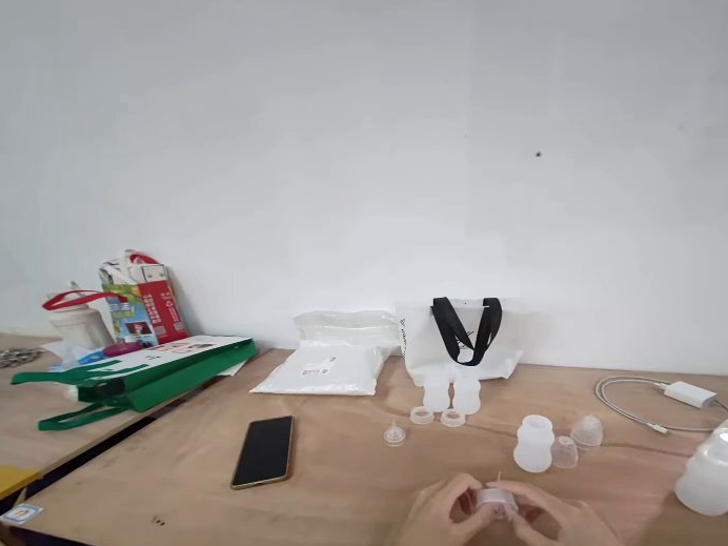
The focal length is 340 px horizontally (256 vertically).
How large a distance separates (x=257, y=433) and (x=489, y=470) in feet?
1.32

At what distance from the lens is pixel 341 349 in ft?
2.71

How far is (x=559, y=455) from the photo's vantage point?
411 millimetres

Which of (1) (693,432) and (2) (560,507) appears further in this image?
(1) (693,432)

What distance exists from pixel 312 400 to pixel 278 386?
0.292 feet

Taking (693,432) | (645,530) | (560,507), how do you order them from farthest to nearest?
(693,432) > (645,530) > (560,507)

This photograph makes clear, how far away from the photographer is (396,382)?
2.327 ft

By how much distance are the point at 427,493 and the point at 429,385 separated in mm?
284

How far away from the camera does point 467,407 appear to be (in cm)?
55.5

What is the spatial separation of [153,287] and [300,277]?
0.41 m

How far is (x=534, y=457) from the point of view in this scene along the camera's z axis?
15.81 inches

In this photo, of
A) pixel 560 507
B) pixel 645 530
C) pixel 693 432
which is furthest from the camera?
pixel 693 432

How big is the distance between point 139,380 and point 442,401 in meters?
0.61

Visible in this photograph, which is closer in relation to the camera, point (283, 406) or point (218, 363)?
point (283, 406)

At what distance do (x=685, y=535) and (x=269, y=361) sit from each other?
0.87m

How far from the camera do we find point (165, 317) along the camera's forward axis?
986 mm

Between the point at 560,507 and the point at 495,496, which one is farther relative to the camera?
the point at 495,496

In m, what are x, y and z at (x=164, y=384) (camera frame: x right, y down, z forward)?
(-0.428, 0.322, 0.742)

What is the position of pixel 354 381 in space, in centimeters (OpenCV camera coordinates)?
(-2.0, 29.7, 65.9)

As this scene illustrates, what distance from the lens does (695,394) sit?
1.714 feet

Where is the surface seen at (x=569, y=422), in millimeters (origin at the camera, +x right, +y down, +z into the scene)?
(363, 346, 504)

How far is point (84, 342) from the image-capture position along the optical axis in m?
1.00

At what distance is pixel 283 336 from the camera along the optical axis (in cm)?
97.9
